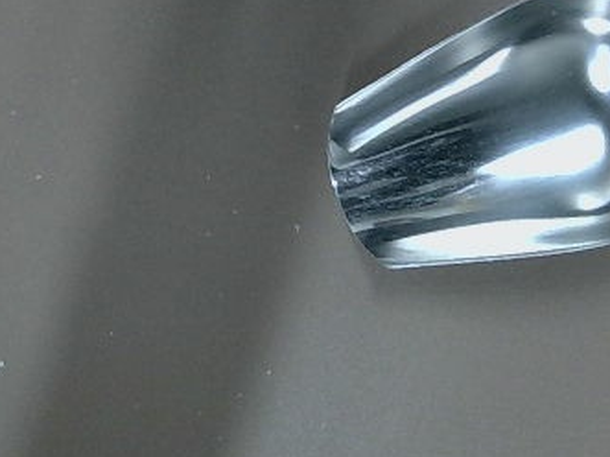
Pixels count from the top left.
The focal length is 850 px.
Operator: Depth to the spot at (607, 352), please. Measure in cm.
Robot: 35.2 cm.
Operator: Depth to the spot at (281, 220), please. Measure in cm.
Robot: 36.3 cm.
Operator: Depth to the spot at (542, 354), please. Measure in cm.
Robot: 35.5 cm.
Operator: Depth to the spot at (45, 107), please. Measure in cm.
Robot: 37.2 cm.
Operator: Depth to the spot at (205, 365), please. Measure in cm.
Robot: 37.3 cm.
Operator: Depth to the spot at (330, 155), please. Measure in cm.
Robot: 35.3 cm.
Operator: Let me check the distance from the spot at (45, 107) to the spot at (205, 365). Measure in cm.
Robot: 13.1 cm.
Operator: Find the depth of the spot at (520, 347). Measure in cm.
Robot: 35.6 cm.
